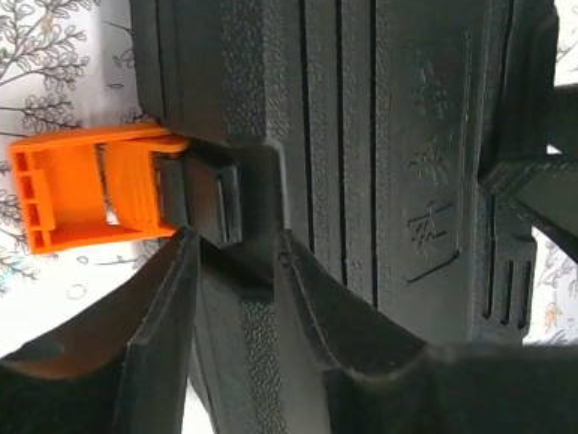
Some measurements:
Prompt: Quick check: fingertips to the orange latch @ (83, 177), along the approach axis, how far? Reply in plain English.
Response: Counting only the direction the gripper points, the orange latch @ (83, 177) is ahead of the jaw tips by 29 mm.

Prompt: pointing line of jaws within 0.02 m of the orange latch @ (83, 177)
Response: No.

